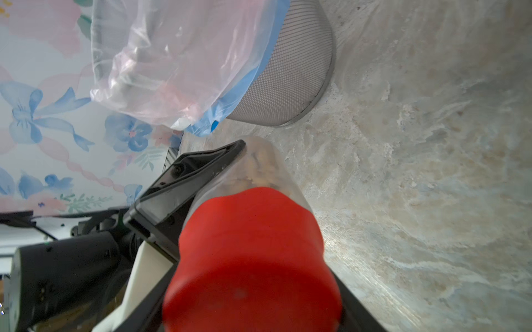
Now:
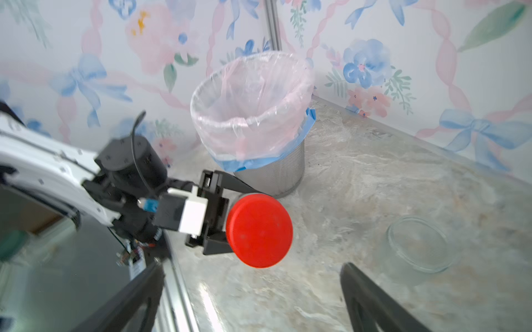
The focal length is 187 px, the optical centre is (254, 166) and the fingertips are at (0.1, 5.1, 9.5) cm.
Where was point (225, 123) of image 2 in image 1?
[110, 84]
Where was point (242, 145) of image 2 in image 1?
[175, 94]
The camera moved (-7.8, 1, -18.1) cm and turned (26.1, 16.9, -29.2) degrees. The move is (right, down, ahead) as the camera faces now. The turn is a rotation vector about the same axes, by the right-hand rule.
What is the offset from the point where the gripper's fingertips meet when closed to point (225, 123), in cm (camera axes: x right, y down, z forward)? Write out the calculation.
Same point in image 1: (110, 84)
Lens distortion: small
Without the rotation = (110, 84) rotated by (-26.1, -16.9, 29.2) degrees = (88, 86)
Shift in x = 88 − 225 = -137 px
Pixels from centre = 88 − 254 = -166 px
Depth = (focal length × move right − pixels from centre × move ahead) ÷ shift = (187 × (-7.8) − (-166) × (-18.1)) ÷ (-137) = (-1458.6 − 3004.6) ÷ (-137) = -4463.2 ÷ (-137) = 32.6 cm
Right of the camera ≈ -5.1 cm
Down from the camera ≈ -7.0 cm
From the fingertips = (right, down, depth) − fingertips = (-5.1, -7.0, 32.6) − (0.1, 5.1, 9.5) = (-5.2, -12.1, 23.1) cm
Between the fingers? no
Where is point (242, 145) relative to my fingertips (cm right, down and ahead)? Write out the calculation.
Same point in image 1: (175, 94)
Lens distortion: small
Without the rotation = (175, 94) rotated by (-26.1, -16.9, 29.2) degrees = (144, 132)
Shift in x = 144 − 242 = -98 px
Pixels from centre = 144 − 254 = -110 px
Depth = (focal length × move right − pixels from centre × move ahead) ÷ shift = (187 × (-7.8) − (-110) × (-18.1)) ÷ (-98) = (-1458.6 − 1991) ÷ (-98) = -3449.6 ÷ (-98) = 35.2 cm
Right of the camera ≈ -2.3 cm
Down from the camera ≈ -3.7 cm
From the fingertips = (right, down, depth) − fingertips = (-2.3, -3.7, 35.2) − (0.1, 5.1, 9.5) = (-2.4, -8.8, 25.7) cm
Between the fingers? no
